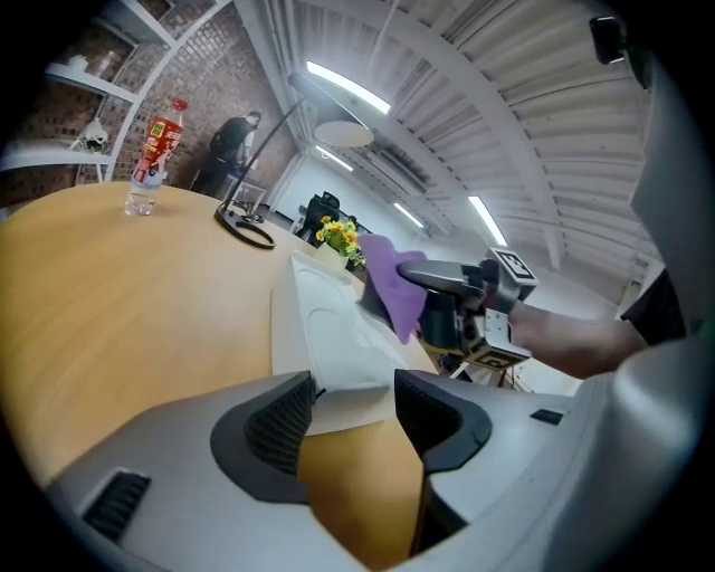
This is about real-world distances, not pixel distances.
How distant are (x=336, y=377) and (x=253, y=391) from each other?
0.060 metres

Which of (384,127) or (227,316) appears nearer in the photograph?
(227,316)

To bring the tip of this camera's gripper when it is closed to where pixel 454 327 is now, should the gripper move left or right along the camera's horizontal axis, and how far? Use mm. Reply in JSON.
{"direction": "right", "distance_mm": 104}

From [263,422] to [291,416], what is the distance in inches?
0.99

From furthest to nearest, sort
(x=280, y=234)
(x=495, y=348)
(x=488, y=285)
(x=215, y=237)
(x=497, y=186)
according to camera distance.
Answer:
(x=497, y=186), (x=280, y=234), (x=215, y=237), (x=488, y=285), (x=495, y=348)

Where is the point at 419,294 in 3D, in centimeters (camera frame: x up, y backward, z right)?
(-1.2, -19.0, 7.2)

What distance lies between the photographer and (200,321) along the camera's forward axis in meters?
0.147

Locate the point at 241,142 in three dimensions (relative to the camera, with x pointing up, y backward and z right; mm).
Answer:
(1877, -1587, -1523)

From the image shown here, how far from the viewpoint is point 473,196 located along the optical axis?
2.099m

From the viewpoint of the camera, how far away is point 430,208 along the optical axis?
4370mm

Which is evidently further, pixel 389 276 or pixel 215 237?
pixel 215 237

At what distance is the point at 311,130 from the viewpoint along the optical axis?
337.0 cm

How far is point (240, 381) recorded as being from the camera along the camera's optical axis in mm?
129

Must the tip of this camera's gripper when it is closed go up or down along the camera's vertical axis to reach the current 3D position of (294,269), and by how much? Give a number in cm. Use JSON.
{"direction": "up", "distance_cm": 7.3}

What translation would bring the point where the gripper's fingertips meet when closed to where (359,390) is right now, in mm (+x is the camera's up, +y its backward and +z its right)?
(-28, -6, -6)

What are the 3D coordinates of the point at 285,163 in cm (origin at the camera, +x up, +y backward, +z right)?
(365.6, -428.6, -216.8)

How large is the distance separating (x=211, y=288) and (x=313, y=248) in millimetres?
602

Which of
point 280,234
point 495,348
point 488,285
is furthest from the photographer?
point 280,234

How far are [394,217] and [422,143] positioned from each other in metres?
2.670

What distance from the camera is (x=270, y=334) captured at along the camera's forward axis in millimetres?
204

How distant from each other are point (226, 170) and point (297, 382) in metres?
2.828

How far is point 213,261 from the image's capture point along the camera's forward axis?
0.243m

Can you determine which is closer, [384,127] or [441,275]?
[441,275]

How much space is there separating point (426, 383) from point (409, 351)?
0.424 metres

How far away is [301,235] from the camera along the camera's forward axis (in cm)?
219.2

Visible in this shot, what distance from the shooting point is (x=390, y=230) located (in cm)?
515.9

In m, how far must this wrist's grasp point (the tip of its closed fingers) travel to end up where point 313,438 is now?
0.107
